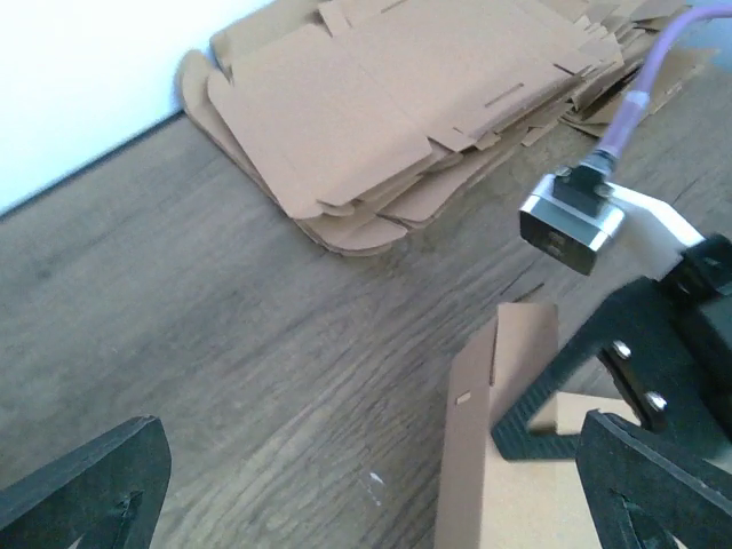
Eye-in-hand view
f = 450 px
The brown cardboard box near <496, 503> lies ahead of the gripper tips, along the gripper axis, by 5.5 cm.
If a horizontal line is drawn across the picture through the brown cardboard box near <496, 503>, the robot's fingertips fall above it.
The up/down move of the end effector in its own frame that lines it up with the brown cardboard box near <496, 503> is 8.9 cm down.
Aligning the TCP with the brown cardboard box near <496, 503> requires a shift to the right.
